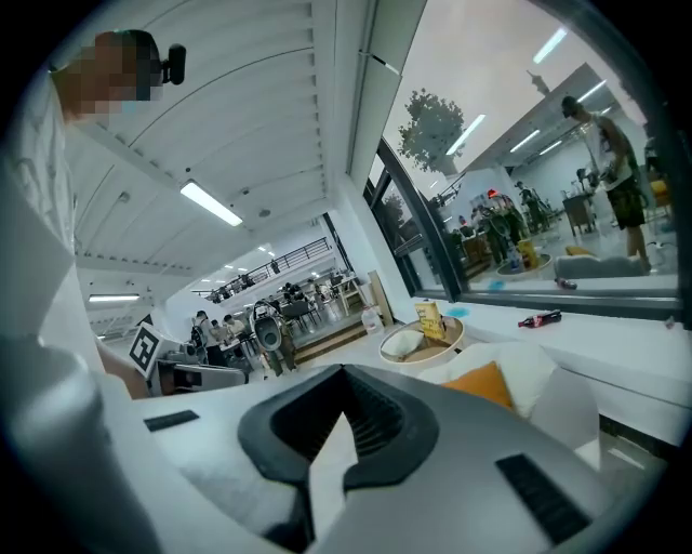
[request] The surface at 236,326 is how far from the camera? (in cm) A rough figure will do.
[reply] Roughly 325 cm
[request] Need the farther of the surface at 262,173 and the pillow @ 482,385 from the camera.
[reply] The surface at 262,173
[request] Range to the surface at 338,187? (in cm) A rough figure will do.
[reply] Roughly 241 cm
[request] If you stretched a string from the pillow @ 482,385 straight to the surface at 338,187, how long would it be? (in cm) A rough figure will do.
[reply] Roughly 282 cm
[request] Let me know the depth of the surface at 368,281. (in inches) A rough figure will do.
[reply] Roughly 137 in
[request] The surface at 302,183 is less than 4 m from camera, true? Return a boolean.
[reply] True
